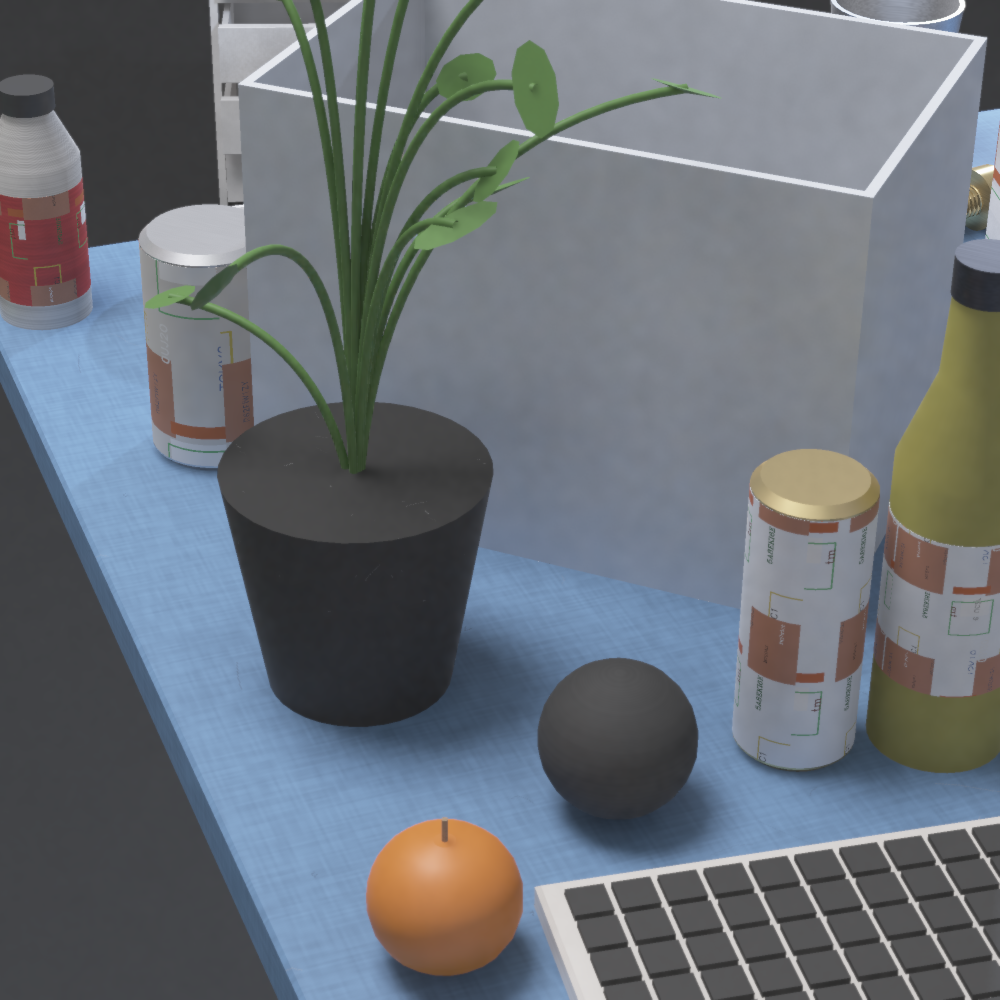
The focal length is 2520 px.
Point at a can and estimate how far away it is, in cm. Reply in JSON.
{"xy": [804, 608], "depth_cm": 103.2}
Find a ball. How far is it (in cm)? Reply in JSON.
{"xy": [617, 738], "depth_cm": 101.2}
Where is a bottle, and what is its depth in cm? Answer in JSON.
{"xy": [40, 212], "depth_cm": 138.1}
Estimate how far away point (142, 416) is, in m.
1.336
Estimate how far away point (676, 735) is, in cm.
102.1
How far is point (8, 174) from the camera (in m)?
1.370
